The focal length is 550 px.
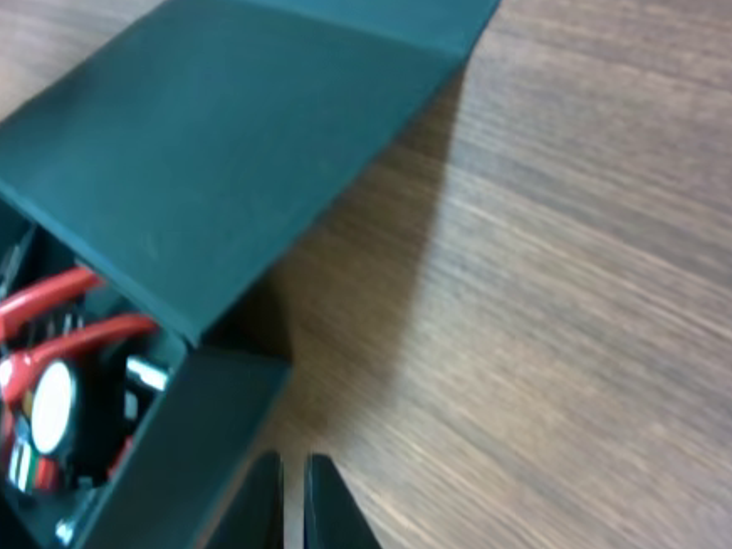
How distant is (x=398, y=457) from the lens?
0.776 feet

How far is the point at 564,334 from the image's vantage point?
0.226 meters

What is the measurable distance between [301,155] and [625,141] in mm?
132

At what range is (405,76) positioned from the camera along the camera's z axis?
0.857 feet

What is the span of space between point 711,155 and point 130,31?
0.302 meters

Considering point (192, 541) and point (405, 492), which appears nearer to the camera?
point (405, 492)

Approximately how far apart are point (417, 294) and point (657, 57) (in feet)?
0.444

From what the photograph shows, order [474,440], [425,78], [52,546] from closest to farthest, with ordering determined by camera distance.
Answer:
[474,440] < [425,78] < [52,546]

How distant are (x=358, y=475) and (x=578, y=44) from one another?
21.0cm

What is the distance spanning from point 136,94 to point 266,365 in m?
0.158

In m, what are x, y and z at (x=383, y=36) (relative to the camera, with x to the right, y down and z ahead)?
(0.008, -0.121, 0.280)

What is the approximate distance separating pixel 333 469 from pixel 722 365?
17.9cm

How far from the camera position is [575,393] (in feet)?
0.722

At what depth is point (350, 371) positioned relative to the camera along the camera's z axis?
252 mm

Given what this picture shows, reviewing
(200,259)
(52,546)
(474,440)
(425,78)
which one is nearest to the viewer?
(200,259)

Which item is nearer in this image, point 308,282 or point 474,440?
point 474,440

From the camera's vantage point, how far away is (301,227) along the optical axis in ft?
0.700

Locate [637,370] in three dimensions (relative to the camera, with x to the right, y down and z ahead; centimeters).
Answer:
(9.9, 3.6, 21.5)

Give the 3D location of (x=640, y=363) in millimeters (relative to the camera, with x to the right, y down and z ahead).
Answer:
(100, 33, 215)

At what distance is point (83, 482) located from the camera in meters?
0.260

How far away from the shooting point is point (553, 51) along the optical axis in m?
0.250

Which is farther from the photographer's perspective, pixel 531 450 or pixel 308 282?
pixel 308 282

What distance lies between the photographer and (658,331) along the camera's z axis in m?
0.215
